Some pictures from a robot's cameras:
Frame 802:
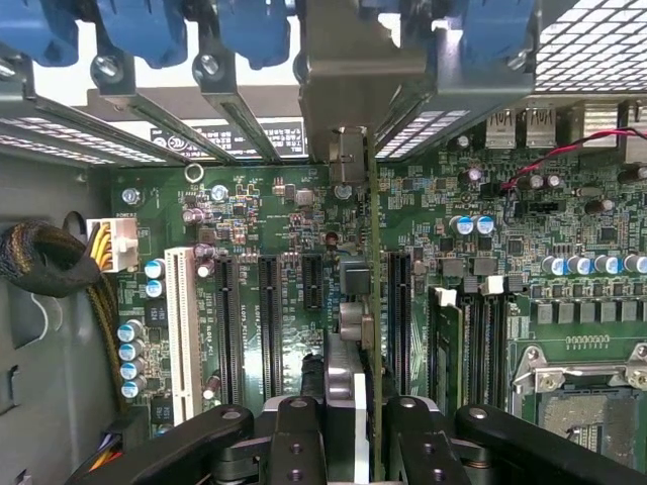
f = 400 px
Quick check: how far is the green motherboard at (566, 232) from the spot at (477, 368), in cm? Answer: About 7.9 centimeters, straight-line.
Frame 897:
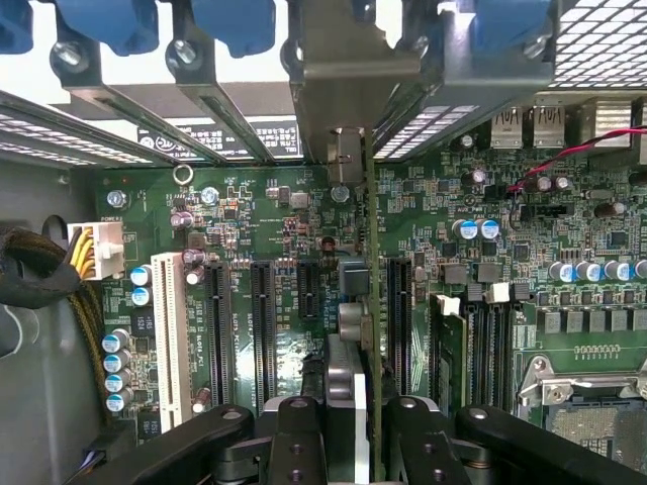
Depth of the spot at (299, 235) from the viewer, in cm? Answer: About 18.1 centimeters.
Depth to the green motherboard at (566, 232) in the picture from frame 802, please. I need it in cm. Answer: It's 19.2 centimeters away.
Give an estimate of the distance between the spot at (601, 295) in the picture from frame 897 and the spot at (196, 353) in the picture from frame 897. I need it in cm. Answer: Approximately 19.0 centimeters.
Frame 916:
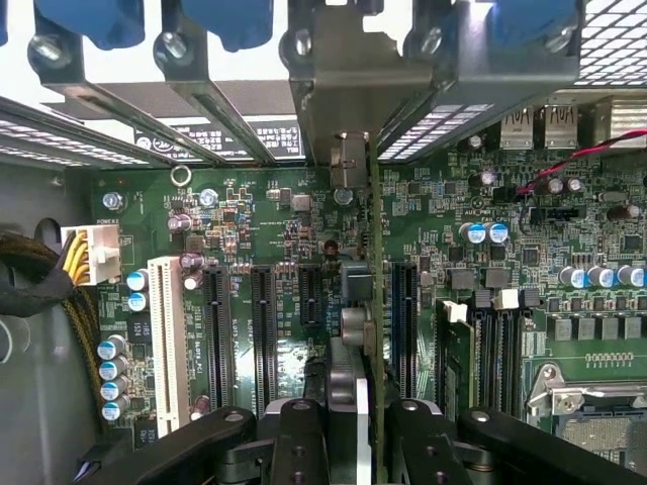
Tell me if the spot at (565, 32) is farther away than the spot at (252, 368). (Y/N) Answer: N.
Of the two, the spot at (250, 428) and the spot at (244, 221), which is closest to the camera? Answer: The spot at (250, 428) is nearer the lens.
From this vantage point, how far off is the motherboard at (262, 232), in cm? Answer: I'd say 17.4 centimeters.
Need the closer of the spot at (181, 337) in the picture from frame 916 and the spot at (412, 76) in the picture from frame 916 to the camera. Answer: Going with the spot at (412, 76) in the picture from frame 916.
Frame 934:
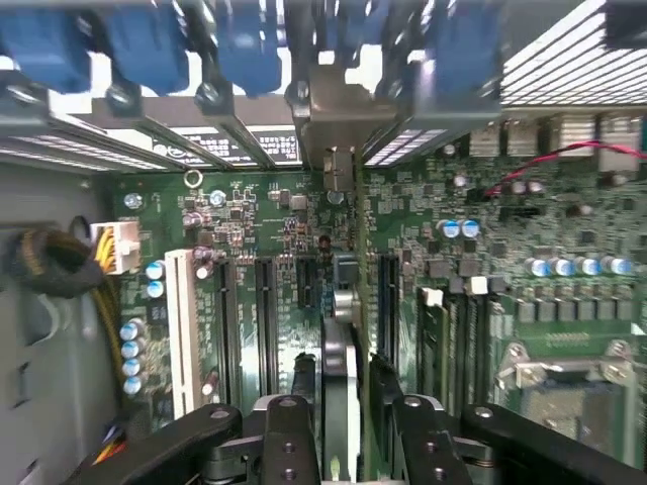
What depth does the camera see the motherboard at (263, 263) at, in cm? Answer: 19.7 centimeters from the camera.
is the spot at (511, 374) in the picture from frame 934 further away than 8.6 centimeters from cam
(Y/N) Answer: Y.
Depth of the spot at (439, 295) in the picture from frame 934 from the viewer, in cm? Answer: 18.4 centimeters or so.
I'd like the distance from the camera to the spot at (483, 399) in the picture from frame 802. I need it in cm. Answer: It's 19.5 centimeters away.
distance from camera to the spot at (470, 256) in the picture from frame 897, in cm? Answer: Maybe 18.2 centimeters.
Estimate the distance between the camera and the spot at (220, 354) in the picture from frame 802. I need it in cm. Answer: 19.1 centimeters.
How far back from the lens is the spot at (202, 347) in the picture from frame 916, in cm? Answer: Roughly 17.7 centimeters from the viewpoint.
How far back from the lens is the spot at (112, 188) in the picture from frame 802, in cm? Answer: Somewhere near 18.7 centimeters.
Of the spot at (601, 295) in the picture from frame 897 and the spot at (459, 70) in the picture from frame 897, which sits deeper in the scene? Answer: My answer is the spot at (601, 295) in the picture from frame 897.
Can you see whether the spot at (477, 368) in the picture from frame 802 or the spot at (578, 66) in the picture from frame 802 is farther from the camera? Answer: It's the spot at (477, 368) in the picture from frame 802.
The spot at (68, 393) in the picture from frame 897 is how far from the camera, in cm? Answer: Estimated at 16.6 centimeters.
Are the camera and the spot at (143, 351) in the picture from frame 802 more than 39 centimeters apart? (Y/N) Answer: N.
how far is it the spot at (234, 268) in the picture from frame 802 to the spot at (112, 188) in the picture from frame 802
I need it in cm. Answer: About 6.9 centimeters.
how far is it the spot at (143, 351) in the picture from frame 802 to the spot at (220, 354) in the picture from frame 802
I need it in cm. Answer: They're about 3.8 centimeters apart.
